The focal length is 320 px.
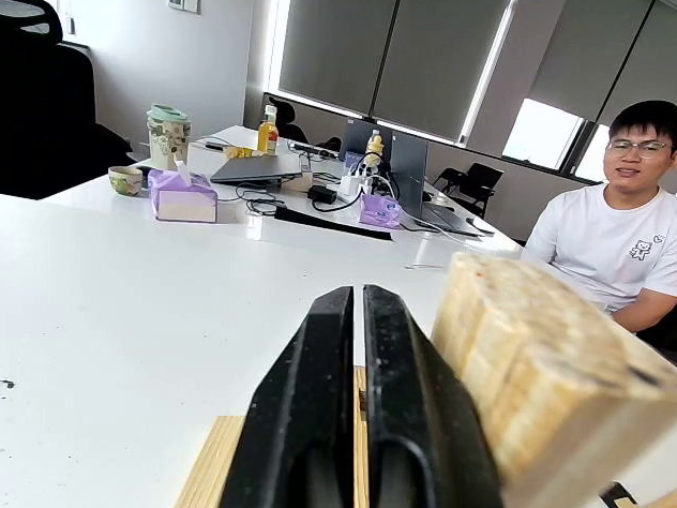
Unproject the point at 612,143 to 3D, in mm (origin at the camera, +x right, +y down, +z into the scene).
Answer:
(786, -318, 926)

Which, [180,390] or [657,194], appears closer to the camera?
[180,390]

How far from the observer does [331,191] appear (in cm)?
101.0

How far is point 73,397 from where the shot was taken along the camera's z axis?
0.834ft

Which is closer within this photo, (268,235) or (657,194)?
(268,235)

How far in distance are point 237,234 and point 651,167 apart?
3.598 ft

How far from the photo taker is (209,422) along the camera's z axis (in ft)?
0.850

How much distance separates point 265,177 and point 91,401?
703 mm

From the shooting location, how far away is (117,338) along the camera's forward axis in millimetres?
320

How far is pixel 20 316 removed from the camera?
1.037ft

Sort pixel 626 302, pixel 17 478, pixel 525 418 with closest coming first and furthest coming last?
pixel 525 418, pixel 17 478, pixel 626 302

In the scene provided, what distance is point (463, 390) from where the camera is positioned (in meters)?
0.063

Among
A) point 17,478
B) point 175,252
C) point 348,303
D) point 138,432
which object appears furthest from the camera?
point 175,252

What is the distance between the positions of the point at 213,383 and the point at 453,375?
0.932 feet

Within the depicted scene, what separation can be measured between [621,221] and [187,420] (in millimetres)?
1263

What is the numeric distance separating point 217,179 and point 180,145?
118 millimetres

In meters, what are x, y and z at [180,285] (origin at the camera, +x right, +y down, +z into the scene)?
(-0.201, 0.041, 0.422)

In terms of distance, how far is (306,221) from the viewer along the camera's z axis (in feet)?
2.497

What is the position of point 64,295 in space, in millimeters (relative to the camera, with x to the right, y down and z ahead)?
(-292, 45, 358)

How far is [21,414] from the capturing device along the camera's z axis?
23.3cm

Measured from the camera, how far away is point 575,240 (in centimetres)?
108.3

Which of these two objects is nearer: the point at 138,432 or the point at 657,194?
the point at 138,432
